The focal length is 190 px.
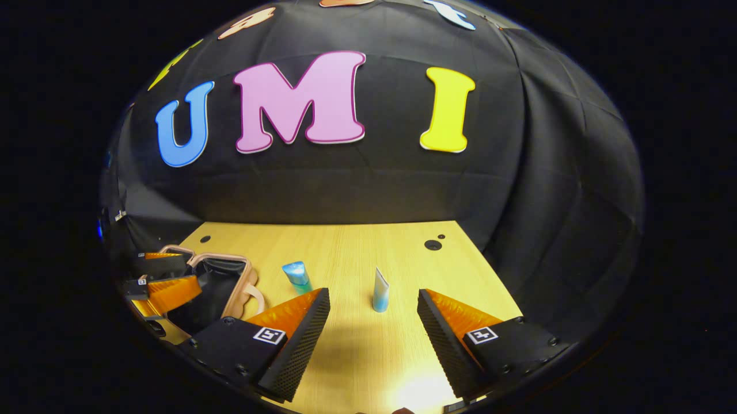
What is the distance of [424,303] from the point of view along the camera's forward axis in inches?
4.66

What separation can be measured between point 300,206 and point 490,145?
653 mm

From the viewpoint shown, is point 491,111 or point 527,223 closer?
point 491,111

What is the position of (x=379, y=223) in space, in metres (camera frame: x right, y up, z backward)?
(0.030, -0.043, -0.622)

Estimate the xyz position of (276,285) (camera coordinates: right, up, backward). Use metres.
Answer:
(-0.235, -0.208, -0.379)

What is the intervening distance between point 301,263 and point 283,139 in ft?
1.138

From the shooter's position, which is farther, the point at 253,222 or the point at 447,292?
the point at 253,222

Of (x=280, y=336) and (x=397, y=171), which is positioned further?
(x=397, y=171)

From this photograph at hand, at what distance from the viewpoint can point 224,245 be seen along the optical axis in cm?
48.3

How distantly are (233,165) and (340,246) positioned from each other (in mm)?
432

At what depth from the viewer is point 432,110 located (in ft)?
1.283

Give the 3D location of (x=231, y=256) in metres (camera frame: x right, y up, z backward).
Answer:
(-0.364, -0.131, -0.363)

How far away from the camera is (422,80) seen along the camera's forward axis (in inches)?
13.33

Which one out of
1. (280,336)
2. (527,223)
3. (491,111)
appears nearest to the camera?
(280,336)

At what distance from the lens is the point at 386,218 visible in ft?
1.989

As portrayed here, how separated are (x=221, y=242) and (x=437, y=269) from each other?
72.1 cm

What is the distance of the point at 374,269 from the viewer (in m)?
0.443

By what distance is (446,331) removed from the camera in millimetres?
74

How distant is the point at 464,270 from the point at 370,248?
0.276m

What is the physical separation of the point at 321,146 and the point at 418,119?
263mm

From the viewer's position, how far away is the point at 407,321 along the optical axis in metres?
0.300

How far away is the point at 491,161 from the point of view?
49.1 centimetres

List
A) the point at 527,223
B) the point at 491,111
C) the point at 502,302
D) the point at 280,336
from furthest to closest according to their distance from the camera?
the point at 527,223 → the point at 491,111 → the point at 502,302 → the point at 280,336
